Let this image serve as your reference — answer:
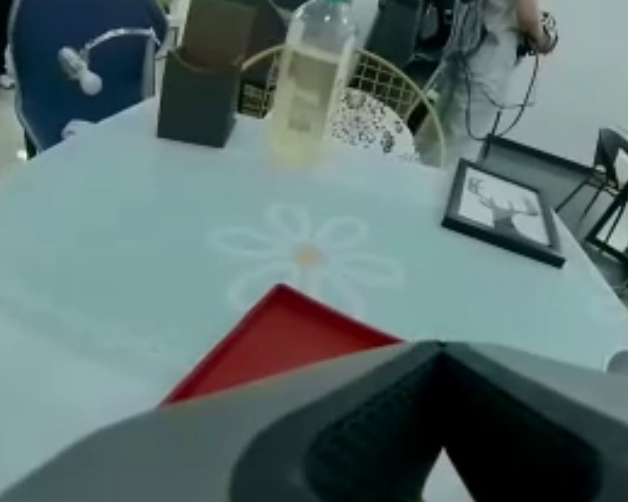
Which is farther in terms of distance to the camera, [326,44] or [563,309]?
[326,44]

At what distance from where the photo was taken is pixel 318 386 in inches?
3.39

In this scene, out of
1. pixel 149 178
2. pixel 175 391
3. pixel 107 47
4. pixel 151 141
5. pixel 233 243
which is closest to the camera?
pixel 175 391

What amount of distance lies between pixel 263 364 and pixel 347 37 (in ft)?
1.097

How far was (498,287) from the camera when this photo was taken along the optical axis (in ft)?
1.037

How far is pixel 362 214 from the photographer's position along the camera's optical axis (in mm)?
378

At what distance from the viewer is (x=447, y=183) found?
476mm

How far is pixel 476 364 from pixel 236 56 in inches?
16.88

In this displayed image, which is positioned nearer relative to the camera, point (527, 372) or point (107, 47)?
point (527, 372)

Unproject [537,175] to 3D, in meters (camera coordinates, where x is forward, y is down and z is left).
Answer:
(2.653, -0.583, -1.861)

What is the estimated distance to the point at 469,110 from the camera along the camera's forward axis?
1.116 metres

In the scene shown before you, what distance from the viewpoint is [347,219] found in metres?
0.367

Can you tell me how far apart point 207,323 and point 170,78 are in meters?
0.285

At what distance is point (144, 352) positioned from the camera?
221 mm

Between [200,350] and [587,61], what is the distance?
3.542 metres

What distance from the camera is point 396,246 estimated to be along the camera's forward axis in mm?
345

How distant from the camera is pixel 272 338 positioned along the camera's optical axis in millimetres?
241

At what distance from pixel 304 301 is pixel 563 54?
3.324 meters

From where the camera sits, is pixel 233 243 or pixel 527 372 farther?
pixel 233 243

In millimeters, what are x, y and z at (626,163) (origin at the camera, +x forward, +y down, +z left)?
(1733, -481, -1978)

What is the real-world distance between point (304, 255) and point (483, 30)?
3.672 feet

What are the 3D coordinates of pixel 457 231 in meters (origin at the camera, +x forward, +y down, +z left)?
(0.382, -0.017, -0.154)

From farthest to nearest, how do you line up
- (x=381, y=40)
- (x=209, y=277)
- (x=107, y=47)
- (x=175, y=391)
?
1. (x=381, y=40)
2. (x=107, y=47)
3. (x=209, y=277)
4. (x=175, y=391)
